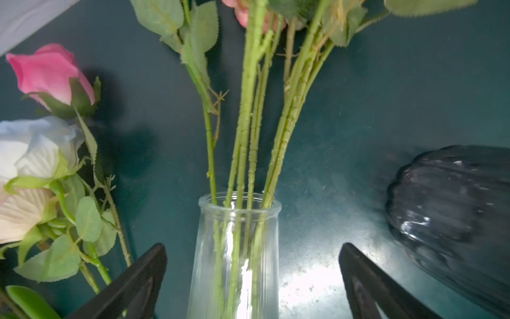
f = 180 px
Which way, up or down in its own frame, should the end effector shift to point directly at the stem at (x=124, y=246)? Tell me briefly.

Move the gripper down.

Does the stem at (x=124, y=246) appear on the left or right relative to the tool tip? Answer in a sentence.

From the hand's current position, the stem at (x=124, y=246) is to the left.

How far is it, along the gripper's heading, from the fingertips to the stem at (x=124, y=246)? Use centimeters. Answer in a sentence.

Depth-wise, along the approach, the stem at (x=124, y=246) lies in front of the fingers by 6.6 centimeters.

